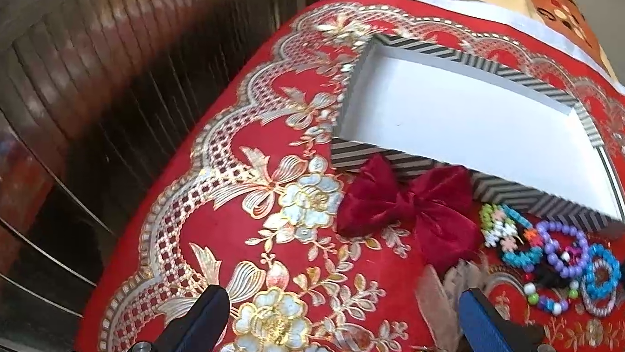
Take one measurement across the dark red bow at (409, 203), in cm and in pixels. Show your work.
Physical size ≈ 10.3 cm
Endpoints: (353, 181), (479, 231)
Size in the image = √((479 - 353)² + (231 - 181)²) = 136 px
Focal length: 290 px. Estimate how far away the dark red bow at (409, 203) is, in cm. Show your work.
Distance from the camera = focal length · physical size / size in the image = 290 · 10.3 / 136 = 22.0 cm
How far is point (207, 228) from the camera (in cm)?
21.3
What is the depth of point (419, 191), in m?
0.207
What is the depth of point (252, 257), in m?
0.203
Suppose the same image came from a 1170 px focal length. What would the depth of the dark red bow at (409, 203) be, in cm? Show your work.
Distance from the camera = focal length · physical size / size in the image = 1170 · 10.3 / 136 = 88.6 cm
